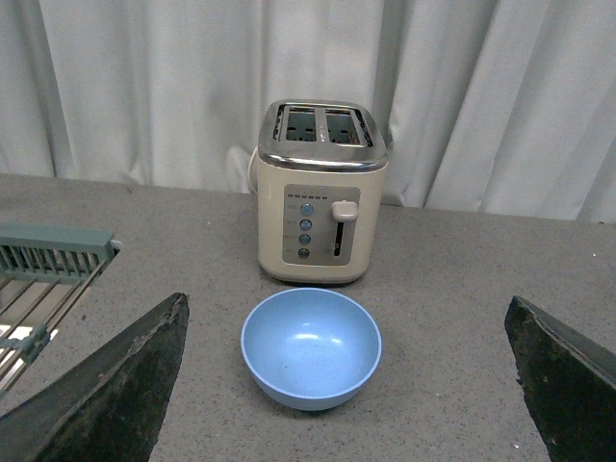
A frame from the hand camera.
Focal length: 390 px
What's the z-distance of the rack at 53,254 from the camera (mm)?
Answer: 594
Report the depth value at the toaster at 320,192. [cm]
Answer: 42
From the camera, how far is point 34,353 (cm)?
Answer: 45
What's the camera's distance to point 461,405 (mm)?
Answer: 380
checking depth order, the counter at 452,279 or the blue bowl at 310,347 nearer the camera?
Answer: blue bowl
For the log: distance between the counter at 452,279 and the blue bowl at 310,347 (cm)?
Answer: 25
